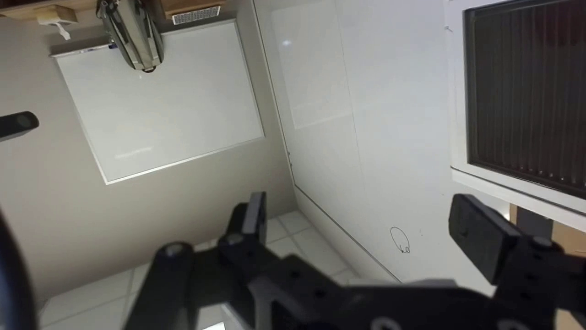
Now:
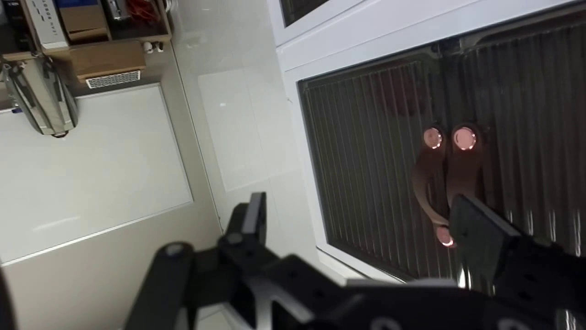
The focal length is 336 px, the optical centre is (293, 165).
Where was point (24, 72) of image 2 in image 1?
[118, 8]
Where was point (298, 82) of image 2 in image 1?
[465, 11]
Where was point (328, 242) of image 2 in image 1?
[468, 161]
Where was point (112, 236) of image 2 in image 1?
[193, 165]
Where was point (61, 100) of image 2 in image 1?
[150, 36]
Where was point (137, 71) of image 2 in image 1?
[217, 7]
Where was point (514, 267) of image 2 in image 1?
on the gripper
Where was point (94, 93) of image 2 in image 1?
[177, 30]
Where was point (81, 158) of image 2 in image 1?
[166, 93]
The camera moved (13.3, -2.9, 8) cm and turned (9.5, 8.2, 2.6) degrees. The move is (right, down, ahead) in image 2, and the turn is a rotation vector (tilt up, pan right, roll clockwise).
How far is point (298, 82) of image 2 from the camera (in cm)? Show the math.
Same point in image 1: (465, 11)
Lens distortion: small
With the camera's turn undone = (465, 11) rotated by (-9.5, -8.2, -2.6) degrees = (395, 75)
Shift in x = 395 - 298 = 97 px
Pixels from centre = 395 - 293 = 102 px
Depth = (focal length * move right - pixels from centre * move ahead) / shift = (336 * 13.3 - 102 * 8) / 97 = (4468.8 - 816) / 97 = 3652.8 / 97 = 37.7 cm
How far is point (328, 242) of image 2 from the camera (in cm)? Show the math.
Same point in image 1: (468, 161)
Lens distortion: small
With the camera's turn undone = (468, 161) rotated by (-9.5, -8.2, -2.6) degrees = (413, 209)
Shift in x = 413 - 328 = 85 px
Pixels from centre = 413 - 293 = 120 px
Depth = (focal length * move right - pixels from centre * move ahead) / shift = (336 * 13.3 - 120 * 8) / 85 = (4468.8 - 960) / 85 = 3508.8 / 85 = 41.3 cm
